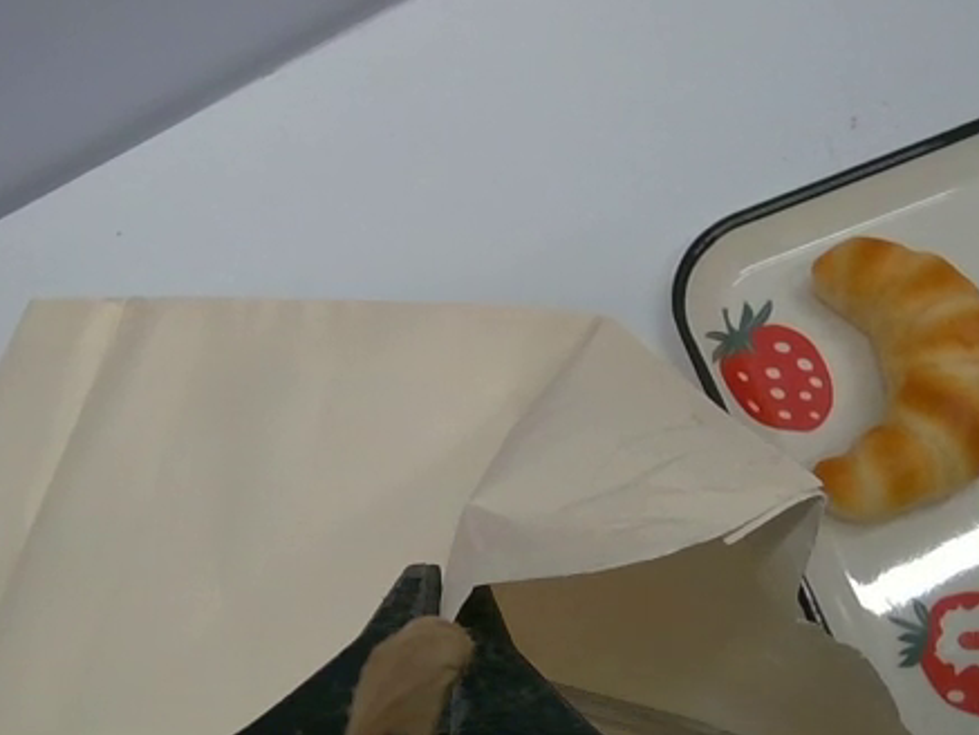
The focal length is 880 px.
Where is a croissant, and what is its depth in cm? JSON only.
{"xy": [946, 343], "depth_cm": 32.1}
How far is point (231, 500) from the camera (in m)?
0.381
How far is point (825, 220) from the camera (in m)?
0.381
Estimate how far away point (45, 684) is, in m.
0.379
